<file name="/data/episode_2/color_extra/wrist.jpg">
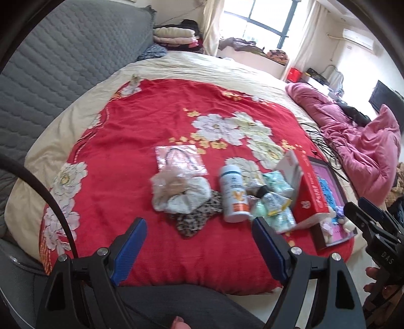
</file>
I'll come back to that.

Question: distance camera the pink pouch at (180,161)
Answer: 32.1 cm

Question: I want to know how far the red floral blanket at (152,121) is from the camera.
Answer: 41.2 cm

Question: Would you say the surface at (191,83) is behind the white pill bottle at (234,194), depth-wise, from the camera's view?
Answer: Yes

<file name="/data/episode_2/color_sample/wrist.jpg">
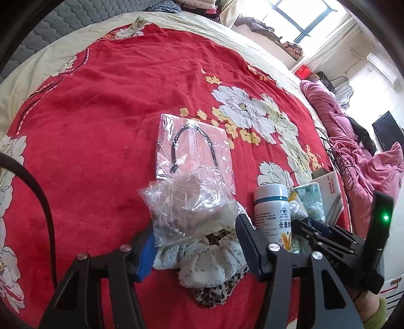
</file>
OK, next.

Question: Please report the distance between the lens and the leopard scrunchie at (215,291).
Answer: 11.2 cm

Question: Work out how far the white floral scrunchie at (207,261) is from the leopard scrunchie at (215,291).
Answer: 3.8 cm

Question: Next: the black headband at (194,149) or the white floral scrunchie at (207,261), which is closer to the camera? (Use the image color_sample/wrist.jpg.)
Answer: The white floral scrunchie

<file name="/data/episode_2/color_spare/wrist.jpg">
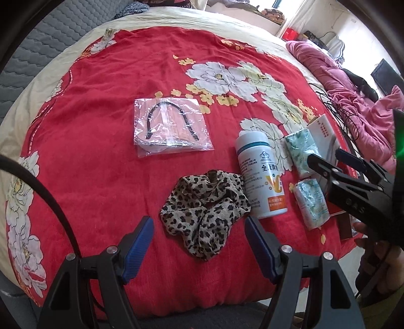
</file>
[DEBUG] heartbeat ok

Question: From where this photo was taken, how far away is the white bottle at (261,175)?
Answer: 16.9 cm

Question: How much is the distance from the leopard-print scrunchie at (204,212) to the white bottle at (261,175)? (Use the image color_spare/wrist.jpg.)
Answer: 7.8 cm

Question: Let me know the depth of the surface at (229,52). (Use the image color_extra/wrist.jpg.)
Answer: 208.0 cm

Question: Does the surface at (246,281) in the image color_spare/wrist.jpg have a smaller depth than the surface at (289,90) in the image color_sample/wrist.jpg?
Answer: Yes

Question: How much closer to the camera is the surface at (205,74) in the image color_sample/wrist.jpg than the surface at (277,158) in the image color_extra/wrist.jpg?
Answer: 13.4 cm

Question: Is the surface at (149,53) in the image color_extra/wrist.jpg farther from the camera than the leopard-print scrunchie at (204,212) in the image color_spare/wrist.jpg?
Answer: Yes

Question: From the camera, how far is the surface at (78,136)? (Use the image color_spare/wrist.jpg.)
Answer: 16.5 cm

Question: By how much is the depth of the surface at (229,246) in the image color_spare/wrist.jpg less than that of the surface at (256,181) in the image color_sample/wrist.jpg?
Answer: 5.5 cm

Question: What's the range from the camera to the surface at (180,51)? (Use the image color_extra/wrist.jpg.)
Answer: 134.3 cm

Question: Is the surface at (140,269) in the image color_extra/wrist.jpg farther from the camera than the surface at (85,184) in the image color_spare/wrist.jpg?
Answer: Yes

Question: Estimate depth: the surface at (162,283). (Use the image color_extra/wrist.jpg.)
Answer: 20.8 cm

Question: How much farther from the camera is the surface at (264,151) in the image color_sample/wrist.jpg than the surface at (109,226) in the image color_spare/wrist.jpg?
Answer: 11.8 cm

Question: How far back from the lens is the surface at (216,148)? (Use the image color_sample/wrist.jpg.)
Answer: 18.6 cm

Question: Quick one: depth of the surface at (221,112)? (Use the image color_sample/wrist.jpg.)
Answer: 25.2 cm

